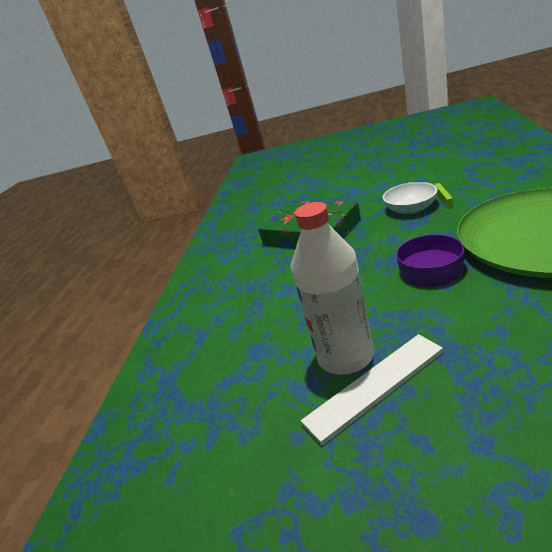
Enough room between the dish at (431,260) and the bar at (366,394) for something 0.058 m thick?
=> Yes.
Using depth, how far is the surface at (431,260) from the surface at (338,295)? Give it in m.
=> Approximately 0.234 m.
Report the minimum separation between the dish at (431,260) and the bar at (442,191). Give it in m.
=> Approximately 0.136 m.
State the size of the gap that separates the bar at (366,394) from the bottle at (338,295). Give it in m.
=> Approximately 0.012 m.
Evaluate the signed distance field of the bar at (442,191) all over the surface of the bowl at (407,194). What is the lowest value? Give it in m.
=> Approximately 0.009 m.
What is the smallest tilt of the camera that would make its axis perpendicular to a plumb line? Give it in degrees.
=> Approximately 31 degrees.
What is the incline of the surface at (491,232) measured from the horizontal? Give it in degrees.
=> Approximately 0 degrees.
